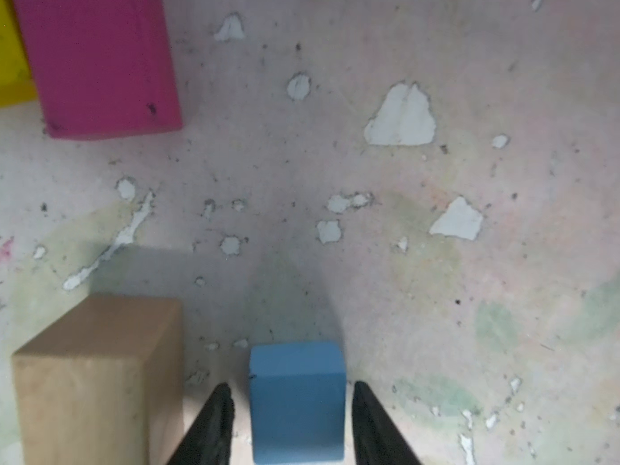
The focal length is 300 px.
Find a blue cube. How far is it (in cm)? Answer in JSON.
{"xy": [298, 380], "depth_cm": 8.4}
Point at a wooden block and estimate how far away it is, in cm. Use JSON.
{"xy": [96, 371], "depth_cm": 6.8}
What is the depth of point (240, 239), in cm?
9.0
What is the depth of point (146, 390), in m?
0.07
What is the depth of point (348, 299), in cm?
9.6
